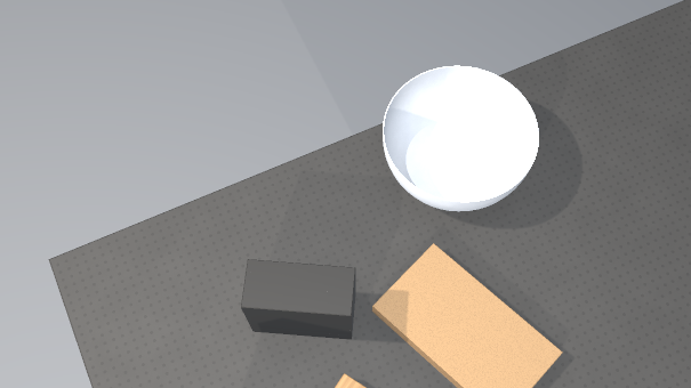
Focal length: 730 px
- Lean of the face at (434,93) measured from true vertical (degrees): 24 degrees
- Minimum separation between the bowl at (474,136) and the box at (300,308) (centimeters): 12.0 cm
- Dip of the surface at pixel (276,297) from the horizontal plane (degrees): 0 degrees
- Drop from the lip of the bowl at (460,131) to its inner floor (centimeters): 7.0 cm
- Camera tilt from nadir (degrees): 26 degrees
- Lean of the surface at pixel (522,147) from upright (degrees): 25 degrees
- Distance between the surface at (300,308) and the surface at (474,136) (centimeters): 33.4 cm
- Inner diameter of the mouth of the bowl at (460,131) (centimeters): 17.5 cm
